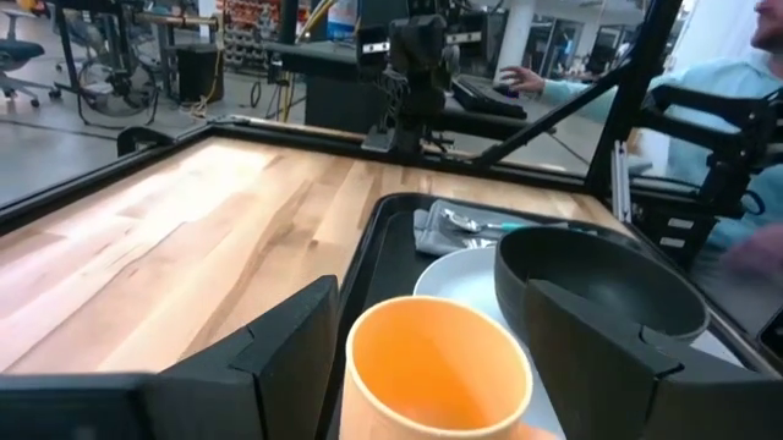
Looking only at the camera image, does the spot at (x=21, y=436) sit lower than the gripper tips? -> yes
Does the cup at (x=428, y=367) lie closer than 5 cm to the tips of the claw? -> no
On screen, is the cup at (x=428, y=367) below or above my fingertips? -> below
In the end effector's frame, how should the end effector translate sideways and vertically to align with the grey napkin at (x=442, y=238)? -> right by 4.0 cm and down by 10.7 cm
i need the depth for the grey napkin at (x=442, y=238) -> 42.9 cm
